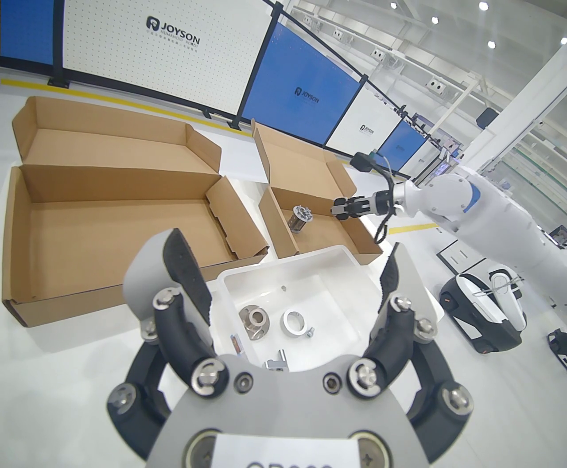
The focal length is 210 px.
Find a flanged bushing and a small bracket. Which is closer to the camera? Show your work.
Flanged bushing: pixel (254, 319), depth ≈ 35.7 cm
Small bracket: pixel (277, 361), depth ≈ 32.1 cm
Depths: 32.1 < 35.7
Closer to the camera: small bracket
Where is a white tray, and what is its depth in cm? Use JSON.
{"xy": [310, 260], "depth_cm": 41.7}
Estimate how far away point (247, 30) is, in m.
1.382
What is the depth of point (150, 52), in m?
1.263
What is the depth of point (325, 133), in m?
2.244
